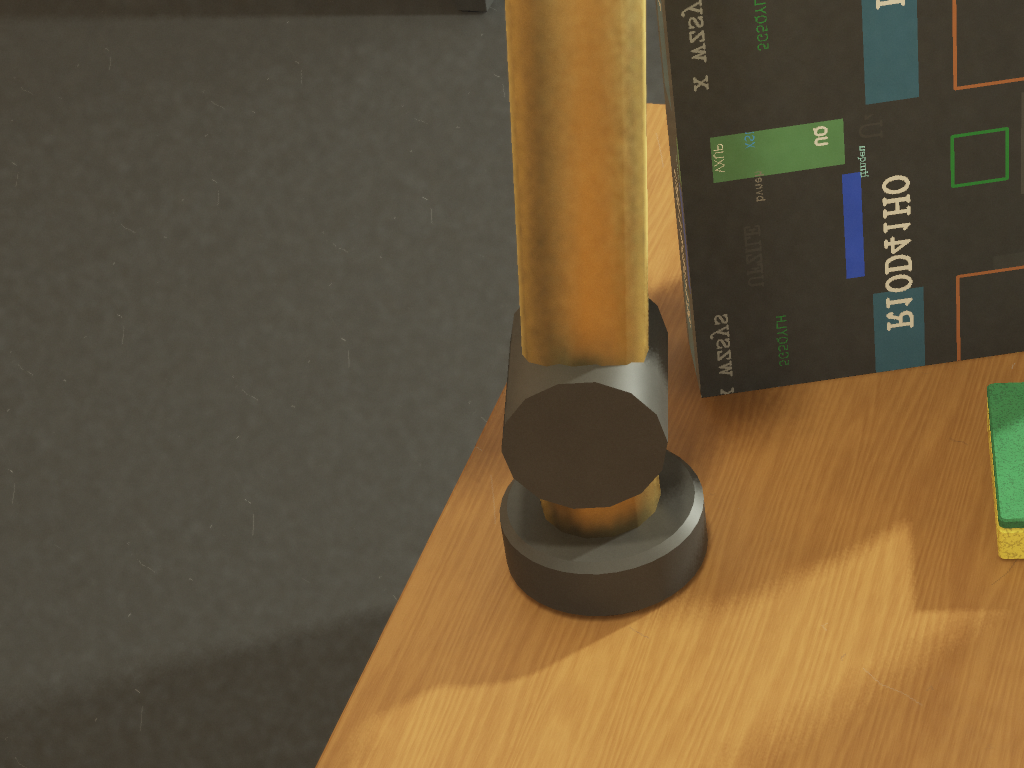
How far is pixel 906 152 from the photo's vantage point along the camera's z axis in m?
1.238

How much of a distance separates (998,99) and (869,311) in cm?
13.5

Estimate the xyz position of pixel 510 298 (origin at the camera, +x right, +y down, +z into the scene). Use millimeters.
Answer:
(-2, -85, 2517)

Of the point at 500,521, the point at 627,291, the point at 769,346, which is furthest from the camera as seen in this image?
the point at 769,346

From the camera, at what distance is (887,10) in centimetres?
118.8

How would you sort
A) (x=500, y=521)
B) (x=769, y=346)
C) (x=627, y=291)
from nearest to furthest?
(x=627, y=291) < (x=500, y=521) < (x=769, y=346)

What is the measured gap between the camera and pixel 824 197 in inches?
49.24

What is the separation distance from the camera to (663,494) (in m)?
1.213

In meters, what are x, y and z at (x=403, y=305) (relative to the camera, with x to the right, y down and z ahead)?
(-0.109, -0.079, 2.530)

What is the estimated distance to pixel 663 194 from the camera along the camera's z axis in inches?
58.10

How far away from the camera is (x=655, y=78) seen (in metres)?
2.810

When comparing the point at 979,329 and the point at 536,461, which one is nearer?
the point at 536,461

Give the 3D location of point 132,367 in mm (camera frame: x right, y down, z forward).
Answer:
(-377, -16, 2502)

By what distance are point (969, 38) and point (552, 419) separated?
27.8cm

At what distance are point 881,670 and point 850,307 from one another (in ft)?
0.725

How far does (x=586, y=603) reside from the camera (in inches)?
46.99

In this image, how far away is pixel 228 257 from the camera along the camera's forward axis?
263.4 centimetres

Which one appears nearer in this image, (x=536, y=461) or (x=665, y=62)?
(x=536, y=461)

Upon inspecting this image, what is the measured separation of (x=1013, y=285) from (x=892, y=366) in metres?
0.076

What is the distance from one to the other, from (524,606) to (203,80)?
180.8 centimetres

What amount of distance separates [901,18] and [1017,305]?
0.189 metres

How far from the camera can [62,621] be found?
2.220 m
